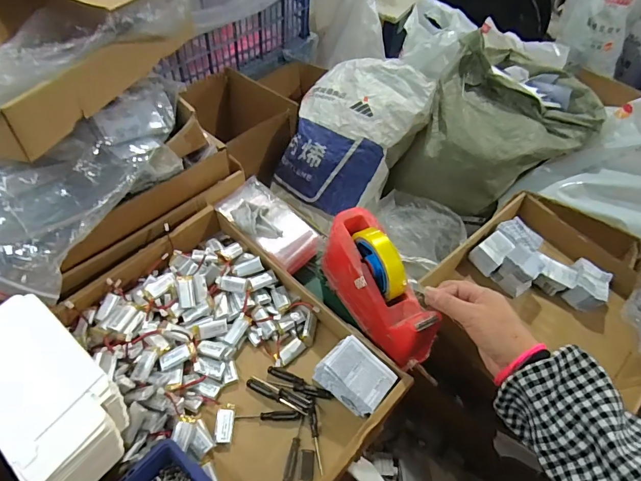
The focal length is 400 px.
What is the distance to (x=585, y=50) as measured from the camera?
2071 mm

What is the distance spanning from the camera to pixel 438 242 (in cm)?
122.1

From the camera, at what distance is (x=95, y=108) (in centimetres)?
48.4

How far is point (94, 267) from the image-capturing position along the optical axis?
1.711 feet

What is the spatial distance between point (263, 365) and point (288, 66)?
140.4cm

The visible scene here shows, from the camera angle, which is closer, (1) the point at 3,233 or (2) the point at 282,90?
(1) the point at 3,233

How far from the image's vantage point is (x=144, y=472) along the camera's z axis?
39.4 cm

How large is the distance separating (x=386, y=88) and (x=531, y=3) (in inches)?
43.02

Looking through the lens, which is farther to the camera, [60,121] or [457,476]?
[457,476]

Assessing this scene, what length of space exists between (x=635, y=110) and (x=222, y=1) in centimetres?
124.8

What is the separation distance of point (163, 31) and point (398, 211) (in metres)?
0.855

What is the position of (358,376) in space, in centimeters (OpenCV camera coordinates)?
(4.4, 15.7, 46.0)

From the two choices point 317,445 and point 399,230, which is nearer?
point 317,445

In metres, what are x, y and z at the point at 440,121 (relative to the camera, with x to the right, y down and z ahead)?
(0.372, -0.367, 1.231)

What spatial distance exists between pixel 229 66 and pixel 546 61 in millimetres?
1090

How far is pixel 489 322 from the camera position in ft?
1.246

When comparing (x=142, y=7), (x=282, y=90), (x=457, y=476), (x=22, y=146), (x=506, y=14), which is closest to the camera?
(x=22, y=146)

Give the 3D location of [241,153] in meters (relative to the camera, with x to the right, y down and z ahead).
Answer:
(-0.247, -0.269, 1.239)

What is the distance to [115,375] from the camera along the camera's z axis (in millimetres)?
452

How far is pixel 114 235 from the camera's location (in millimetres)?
536

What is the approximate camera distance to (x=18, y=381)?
362 mm

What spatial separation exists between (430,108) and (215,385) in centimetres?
106.2

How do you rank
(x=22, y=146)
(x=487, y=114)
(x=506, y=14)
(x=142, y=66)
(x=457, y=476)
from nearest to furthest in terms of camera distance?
(x=22, y=146), (x=142, y=66), (x=457, y=476), (x=487, y=114), (x=506, y=14)
